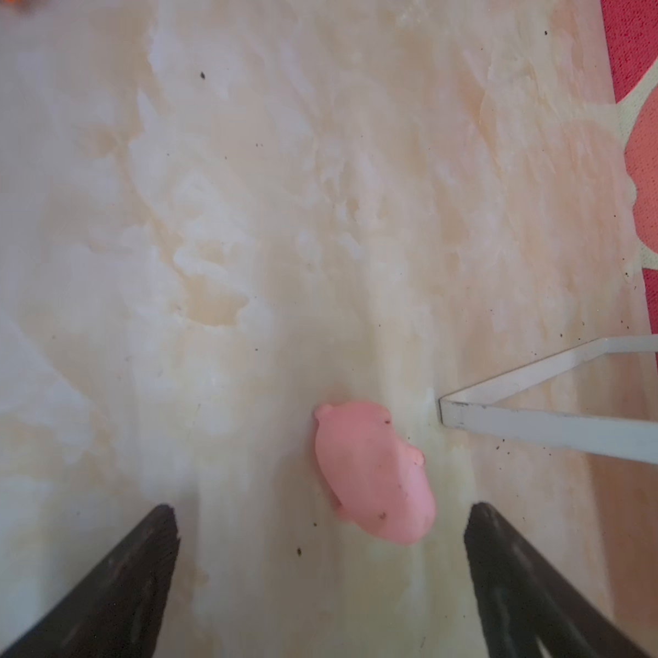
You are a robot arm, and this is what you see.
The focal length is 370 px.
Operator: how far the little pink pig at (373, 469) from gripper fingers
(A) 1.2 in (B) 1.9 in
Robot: (A) 1.2 in
